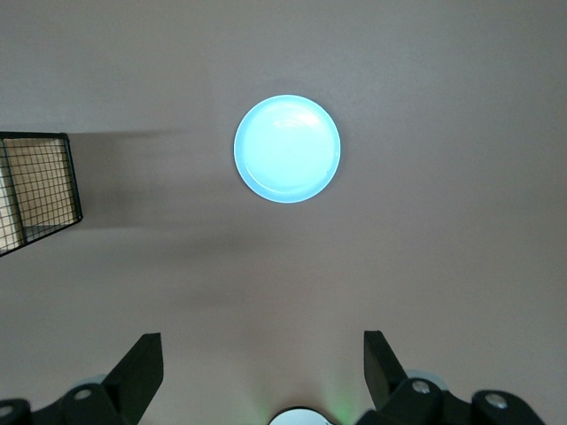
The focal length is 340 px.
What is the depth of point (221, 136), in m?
0.607
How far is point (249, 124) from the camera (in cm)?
59.6
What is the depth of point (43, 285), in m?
0.662
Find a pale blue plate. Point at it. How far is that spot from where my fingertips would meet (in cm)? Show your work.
Where the fingertips would meet: at (263, 338), depth ≈ 16.4 cm
Pale blue plate: at (287, 148), depth ≈ 61.2 cm
Ahead = object depth − fingertip depth = 61.2 − 16.4 = 44.8 cm
Right of the fingertips ≈ 1.4 cm
Down from the fingertips ≈ -17.7 cm
Total distance = √(ahead² + right² + down²) = √(44.8² + 1.4² + (-17.7)²) = 48.2 cm
